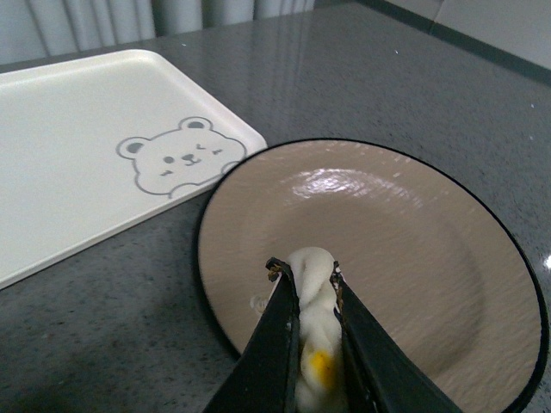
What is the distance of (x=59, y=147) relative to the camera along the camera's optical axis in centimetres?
32.1

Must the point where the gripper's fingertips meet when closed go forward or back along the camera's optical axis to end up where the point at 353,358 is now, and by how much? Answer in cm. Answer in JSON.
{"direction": "back", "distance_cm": 3.3}

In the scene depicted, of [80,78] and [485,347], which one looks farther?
[80,78]

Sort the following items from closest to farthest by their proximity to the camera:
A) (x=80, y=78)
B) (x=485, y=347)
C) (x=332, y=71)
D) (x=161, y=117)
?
1. (x=485, y=347)
2. (x=161, y=117)
3. (x=80, y=78)
4. (x=332, y=71)

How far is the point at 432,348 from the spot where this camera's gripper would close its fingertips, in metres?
0.147

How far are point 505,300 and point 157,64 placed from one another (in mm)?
455

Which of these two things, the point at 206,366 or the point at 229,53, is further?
the point at 229,53

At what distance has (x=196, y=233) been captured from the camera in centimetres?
21.3

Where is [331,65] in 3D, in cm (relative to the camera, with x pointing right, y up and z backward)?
(8.6, 22.2, -52.1)

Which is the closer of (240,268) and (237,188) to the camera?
(240,268)

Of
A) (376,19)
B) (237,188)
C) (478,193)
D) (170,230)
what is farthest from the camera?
(376,19)

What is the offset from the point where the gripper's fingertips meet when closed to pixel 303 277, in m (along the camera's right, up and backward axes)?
(-0.002, 0.004, 0.013)

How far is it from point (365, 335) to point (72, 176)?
0.994 ft

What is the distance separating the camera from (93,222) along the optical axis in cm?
26.6

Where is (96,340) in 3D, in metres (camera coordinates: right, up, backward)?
(-0.109, -0.079, -0.208)

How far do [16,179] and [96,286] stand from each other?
5.32 inches

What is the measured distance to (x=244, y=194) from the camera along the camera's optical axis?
251 mm

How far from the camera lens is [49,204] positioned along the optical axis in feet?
0.894

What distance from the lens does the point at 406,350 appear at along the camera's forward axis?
0.674ft

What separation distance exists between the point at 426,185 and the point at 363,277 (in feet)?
0.329

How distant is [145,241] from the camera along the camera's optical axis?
26.1 cm

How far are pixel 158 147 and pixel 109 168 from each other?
5.1cm

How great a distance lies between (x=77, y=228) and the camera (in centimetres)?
26.0

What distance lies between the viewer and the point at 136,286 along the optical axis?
9.25 inches

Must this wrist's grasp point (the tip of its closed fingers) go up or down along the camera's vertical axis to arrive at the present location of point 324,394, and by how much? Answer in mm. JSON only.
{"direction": "down", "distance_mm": 17}

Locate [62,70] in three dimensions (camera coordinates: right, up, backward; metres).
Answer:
(-0.257, 0.171, -0.411)

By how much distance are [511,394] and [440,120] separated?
13.86 inches
